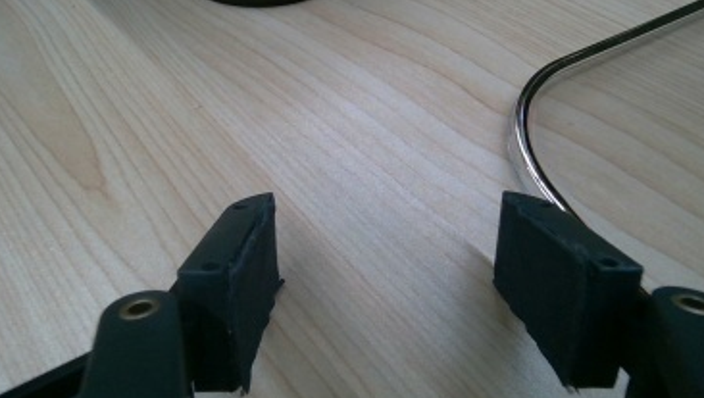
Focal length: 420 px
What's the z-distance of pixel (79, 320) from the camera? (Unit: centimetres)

Looks like 10.1 centimetres.

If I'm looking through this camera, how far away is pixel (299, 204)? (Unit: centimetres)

About 11.7 centimetres from the camera.

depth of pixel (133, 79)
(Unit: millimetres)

143 millimetres from the camera.

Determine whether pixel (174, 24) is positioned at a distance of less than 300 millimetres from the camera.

Yes

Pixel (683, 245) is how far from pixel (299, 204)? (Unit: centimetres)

Somewhere around 10.3 centimetres.

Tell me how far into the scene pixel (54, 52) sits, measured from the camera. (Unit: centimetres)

15.0 centimetres.

